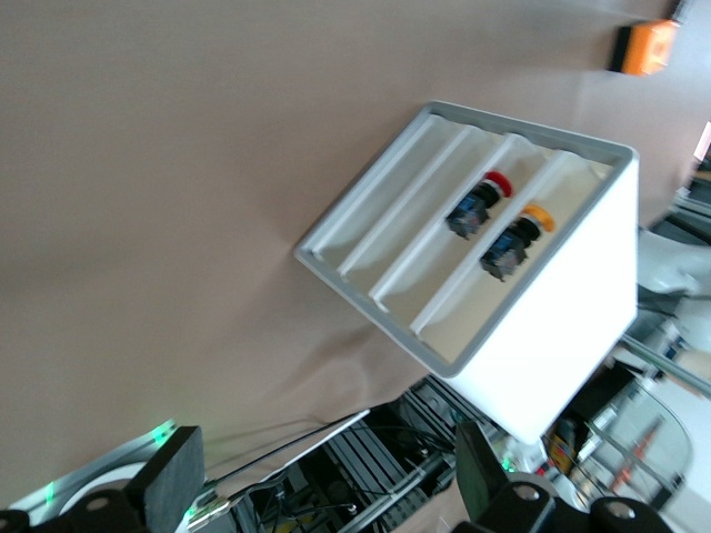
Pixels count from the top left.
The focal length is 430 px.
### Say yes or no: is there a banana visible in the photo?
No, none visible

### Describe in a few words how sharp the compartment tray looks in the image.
Fairly sharp and in focus

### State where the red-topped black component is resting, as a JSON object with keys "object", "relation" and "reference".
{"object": "red-topped black component", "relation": "in", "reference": "white compartment tray with grey rim"}

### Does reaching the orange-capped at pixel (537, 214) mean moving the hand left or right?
right

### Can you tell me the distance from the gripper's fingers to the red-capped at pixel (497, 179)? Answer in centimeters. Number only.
38.6

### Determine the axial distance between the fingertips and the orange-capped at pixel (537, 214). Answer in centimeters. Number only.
27.8

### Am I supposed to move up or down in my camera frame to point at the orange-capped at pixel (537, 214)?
up

